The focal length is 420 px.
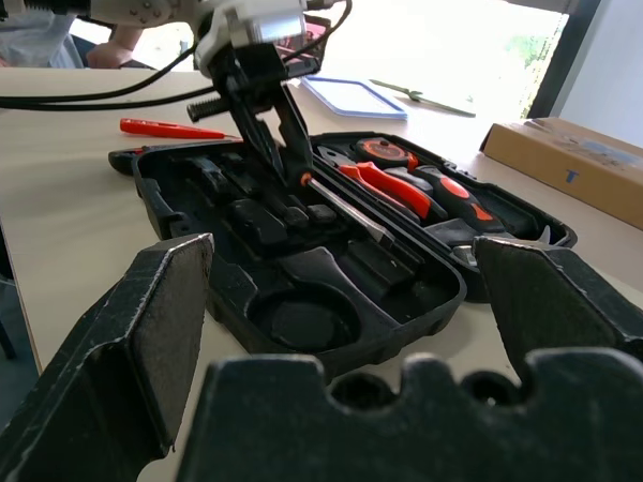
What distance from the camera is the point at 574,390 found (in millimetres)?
48

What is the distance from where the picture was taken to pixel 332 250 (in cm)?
29.4

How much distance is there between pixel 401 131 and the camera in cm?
61.9

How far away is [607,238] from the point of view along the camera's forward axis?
0.429 m

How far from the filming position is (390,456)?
0.139 feet

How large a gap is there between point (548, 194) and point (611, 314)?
50.4cm

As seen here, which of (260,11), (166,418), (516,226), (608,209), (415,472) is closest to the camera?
(415,472)

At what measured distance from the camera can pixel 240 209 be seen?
11.38 inches

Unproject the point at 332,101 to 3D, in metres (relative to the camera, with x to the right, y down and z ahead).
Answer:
(0.017, -0.216, 0.648)

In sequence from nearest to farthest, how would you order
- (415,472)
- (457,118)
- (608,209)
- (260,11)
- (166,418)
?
(415,472), (166,418), (260,11), (608,209), (457,118)

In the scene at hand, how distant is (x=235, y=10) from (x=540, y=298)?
0.260m

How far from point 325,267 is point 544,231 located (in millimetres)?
211

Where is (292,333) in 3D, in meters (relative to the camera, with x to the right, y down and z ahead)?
(-0.015, 0.047, 0.217)

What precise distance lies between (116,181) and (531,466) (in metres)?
0.352

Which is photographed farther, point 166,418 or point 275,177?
point 275,177

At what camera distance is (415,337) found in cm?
23.2

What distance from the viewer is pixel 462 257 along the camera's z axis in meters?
0.288

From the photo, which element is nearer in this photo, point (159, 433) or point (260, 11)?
point (159, 433)

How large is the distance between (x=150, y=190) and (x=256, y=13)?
132 mm

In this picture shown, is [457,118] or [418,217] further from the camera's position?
[457,118]

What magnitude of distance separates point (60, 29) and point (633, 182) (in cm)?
121.2

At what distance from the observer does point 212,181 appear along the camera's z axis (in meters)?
0.308

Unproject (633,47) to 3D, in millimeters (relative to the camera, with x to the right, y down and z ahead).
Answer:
(558, -345, 752)
